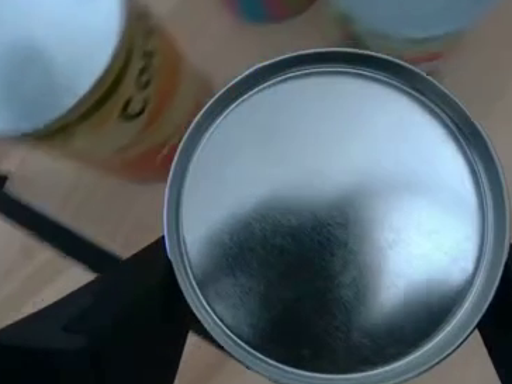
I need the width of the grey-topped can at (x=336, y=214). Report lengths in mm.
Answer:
Approx. 65 mm
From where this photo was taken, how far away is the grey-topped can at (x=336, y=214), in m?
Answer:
Approx. 0.087 m
